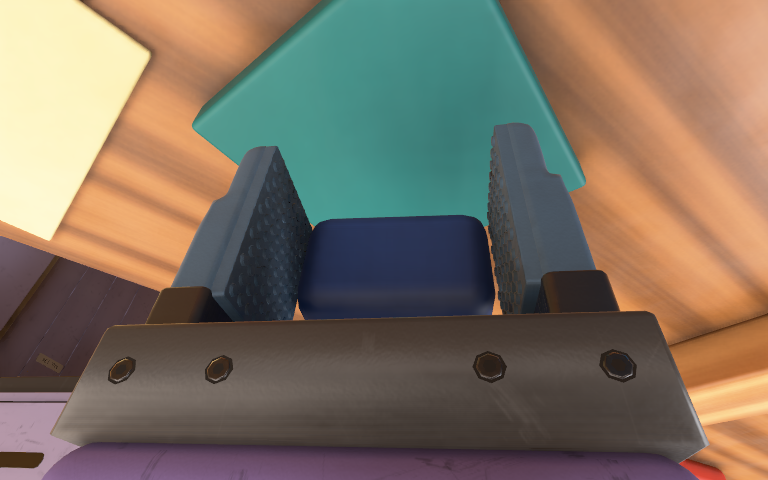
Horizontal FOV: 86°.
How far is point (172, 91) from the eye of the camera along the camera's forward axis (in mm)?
187

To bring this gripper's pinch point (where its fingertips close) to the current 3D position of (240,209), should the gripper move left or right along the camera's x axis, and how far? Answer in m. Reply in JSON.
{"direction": "left", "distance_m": 0.038}

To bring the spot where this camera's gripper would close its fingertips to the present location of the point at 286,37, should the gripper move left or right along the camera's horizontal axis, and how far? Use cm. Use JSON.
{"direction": "left", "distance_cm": 3.8}

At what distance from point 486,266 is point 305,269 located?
0.055 meters

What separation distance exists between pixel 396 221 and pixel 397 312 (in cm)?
3.1

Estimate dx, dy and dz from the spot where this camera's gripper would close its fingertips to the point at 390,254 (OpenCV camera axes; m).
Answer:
(0.000, 0.022, -0.005)

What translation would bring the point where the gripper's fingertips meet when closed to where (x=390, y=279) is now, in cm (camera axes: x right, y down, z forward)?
(0.0, 2.9, -1.1)

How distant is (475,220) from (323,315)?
5.6 centimetres

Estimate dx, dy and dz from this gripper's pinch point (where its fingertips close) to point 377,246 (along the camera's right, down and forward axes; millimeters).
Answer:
(-4, 20, -3)

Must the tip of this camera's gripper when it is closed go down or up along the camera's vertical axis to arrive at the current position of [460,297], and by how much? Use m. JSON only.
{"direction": "down", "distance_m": 0.034}

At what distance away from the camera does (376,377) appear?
0.063 meters

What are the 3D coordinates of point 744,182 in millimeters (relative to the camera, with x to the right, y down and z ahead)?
(182, -29, 208)

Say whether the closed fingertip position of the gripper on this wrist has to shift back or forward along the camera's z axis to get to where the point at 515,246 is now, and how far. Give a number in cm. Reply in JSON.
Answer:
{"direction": "back", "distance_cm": 4.3}

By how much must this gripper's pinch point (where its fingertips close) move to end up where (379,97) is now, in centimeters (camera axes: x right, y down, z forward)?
(-0.4, -3.9, 3.3)

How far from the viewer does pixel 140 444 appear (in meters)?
0.064

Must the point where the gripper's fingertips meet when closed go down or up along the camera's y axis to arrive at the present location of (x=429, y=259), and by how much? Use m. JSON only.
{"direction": "down", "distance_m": 0.023}

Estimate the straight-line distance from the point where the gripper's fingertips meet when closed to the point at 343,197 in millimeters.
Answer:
80

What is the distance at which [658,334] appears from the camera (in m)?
0.061

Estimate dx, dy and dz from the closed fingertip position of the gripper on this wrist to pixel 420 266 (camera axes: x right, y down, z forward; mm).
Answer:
(9, 25, -9)

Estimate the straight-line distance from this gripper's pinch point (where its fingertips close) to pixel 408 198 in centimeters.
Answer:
7.5
